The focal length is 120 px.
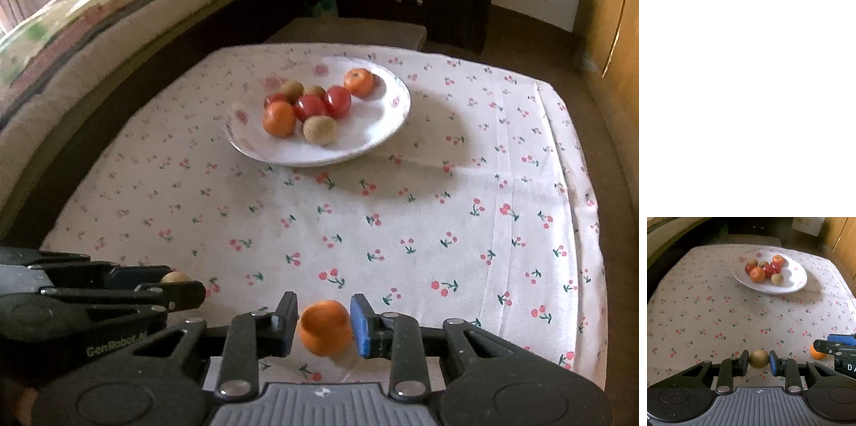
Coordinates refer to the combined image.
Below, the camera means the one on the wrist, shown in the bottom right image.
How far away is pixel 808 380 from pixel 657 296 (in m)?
0.338

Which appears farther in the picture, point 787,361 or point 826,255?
point 826,255

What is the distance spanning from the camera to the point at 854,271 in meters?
0.598

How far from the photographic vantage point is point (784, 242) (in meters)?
0.913

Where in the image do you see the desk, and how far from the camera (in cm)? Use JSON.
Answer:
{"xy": [728, 317], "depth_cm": 22.5}

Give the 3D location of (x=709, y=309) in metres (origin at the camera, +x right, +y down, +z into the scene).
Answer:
(-0.085, -0.023, 0.229)

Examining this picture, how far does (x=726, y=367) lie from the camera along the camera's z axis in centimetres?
8.8

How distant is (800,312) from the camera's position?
9.56 inches

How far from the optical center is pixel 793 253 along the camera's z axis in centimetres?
37.4

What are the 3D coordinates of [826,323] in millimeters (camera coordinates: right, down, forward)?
(168, 3, 233)

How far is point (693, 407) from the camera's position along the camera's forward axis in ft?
0.136

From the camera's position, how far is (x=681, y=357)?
0.576 feet

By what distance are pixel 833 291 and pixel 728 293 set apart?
0.294 m

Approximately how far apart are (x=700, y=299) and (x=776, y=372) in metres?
0.215

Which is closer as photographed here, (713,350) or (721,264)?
(713,350)

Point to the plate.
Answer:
[794, 288]

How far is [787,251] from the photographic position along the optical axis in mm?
376

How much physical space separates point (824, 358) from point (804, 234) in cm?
149.4

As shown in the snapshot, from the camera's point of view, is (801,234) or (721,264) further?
(801,234)
